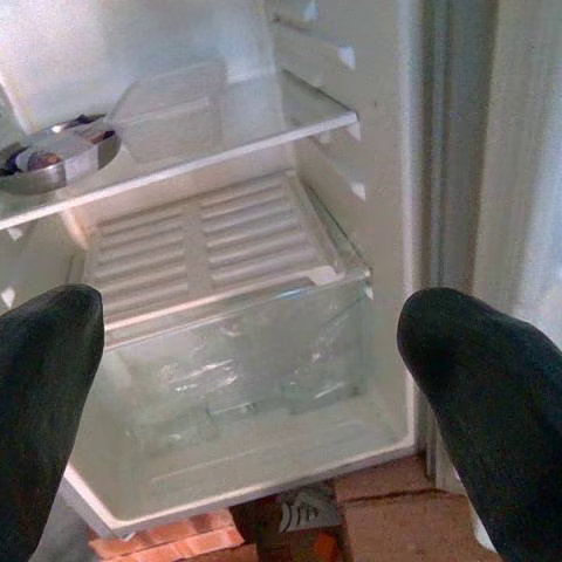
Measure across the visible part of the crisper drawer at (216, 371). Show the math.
Physical span ≈ 40.6 cm
Edges: (173, 205), (249, 496)
Apparent span = √((249 − 173)² + (496 − 205)²) = 301 px
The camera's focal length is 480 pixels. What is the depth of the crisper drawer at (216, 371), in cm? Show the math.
Distance = focal length × physical span / apparent span = 480 × 40.6 / 301 = 64.7 cm
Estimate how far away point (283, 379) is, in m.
0.643
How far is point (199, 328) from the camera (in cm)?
56.7
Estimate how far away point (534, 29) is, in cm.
21.0
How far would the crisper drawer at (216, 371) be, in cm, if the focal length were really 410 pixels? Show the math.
Distance = focal length × physical span / apparent span = 410 × 40.6 / 301 = 55.3 cm
